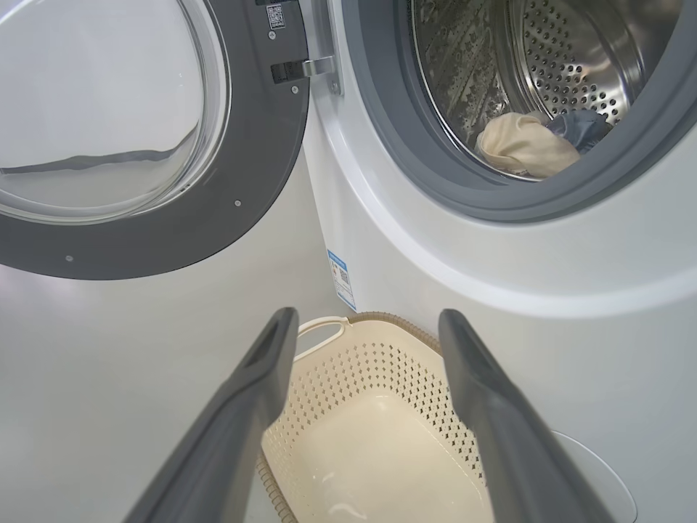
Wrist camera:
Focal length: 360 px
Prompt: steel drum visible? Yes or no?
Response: yes

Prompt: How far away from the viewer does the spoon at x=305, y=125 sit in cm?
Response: This image doesn't seem to have a spoon in it.

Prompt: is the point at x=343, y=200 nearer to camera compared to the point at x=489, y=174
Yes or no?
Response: no

